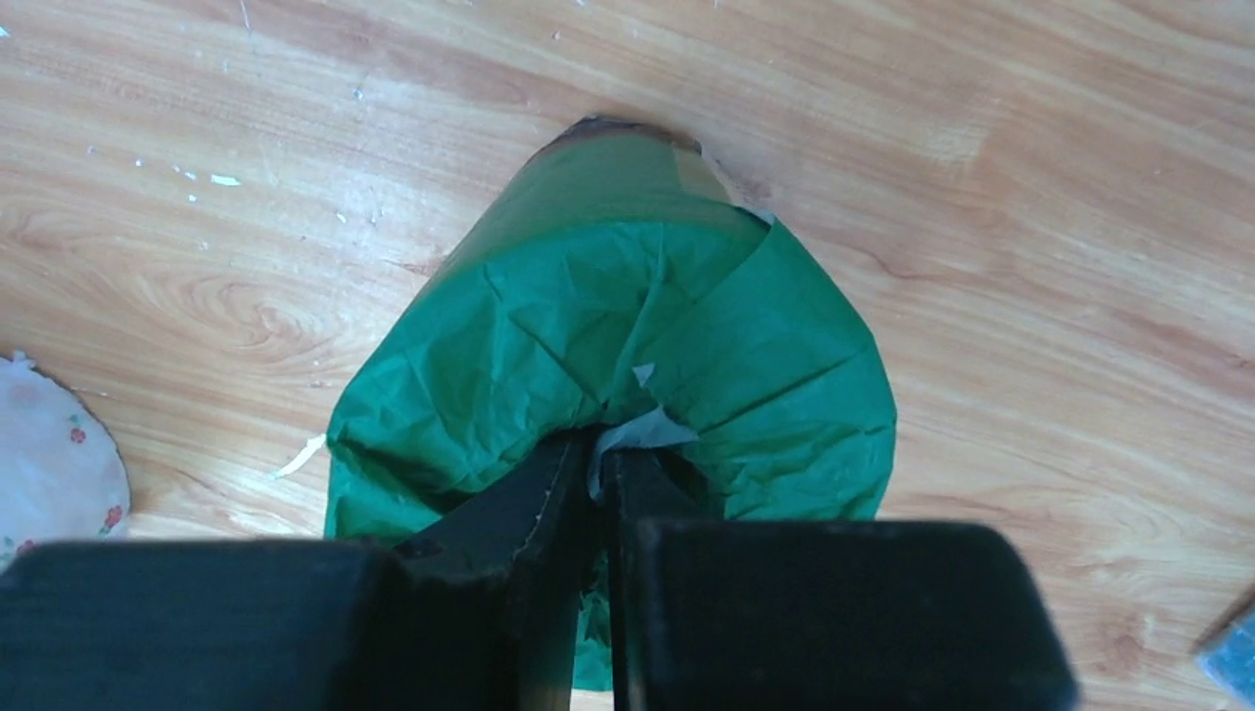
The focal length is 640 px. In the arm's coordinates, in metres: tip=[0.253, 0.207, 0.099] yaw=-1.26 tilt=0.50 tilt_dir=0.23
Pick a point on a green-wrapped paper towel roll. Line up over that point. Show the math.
Green-wrapped paper towel roll: pixel (622, 311)
Spot straight below the gripper: (596, 313)
Error right in the image ≈ 0.006 m
Error up in the image ≈ 0.039 m
Image right, in the arm's axes = (cos(yaw), sin(yaw)) = (cos(-1.26), sin(-1.26)) = (0.306, -0.952)
Image up, in the arm's axes = (-sin(yaw), cos(yaw)) = (0.952, 0.306)
Move = error right × image right + error up × image up = 0.006 × (0.306, -0.952) + 0.039 × (0.952, 0.306) = (0.039, 0.006) m
New position = tip + move = (0.253, 0.207) + (0.039, 0.006) = (0.292, 0.213) m
Length of the move = √(0.039² + 0.006²) = 0.039 m
Lined up before moving (within 0.02 m)? 0.039 ≥ 0.02, so no
